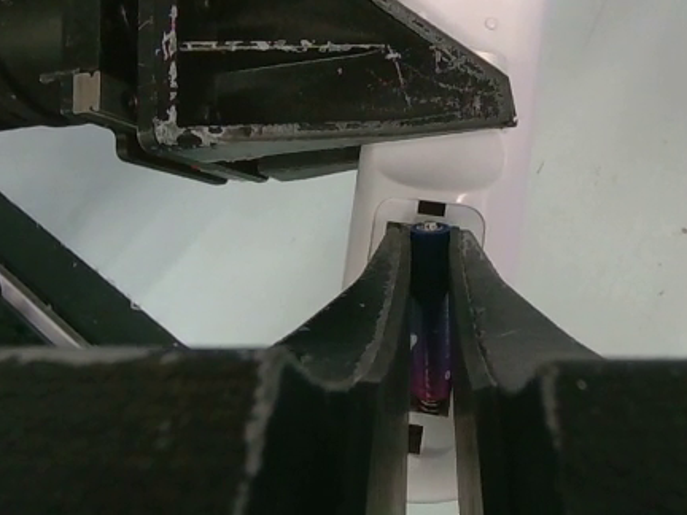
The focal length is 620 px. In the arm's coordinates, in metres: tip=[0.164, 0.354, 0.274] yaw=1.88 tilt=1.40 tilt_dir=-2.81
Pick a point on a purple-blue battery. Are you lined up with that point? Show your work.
Purple-blue battery: at (431, 236)
Going straight down, the gripper lands at: (431, 245)
Gap right in the picture ~ 0.001 m
Gap up in the picture ~ -0.001 m
Picture right, in the arm's axes = (cos(yaw), sin(yaw)) = (cos(1.88), sin(1.88)) = (-0.304, 0.953)
Picture up, in the arm's axes = (-sin(yaw), cos(yaw)) = (-0.953, -0.304)
Move = gap right * picture right + gap up * picture up = 0.001 * (-0.304, 0.953) + (-0.001) * (-0.953, -0.304) = (0.001, 0.001) m
Goal = tip + move = (0.164, 0.354) + (0.001, 0.001) = (0.165, 0.355) m
Distance to move = sqrt(0.001**2 + 0.001**2) = 0.001 m
Lined up (within 0.02 m)? 0.001 < 0.02, so yes
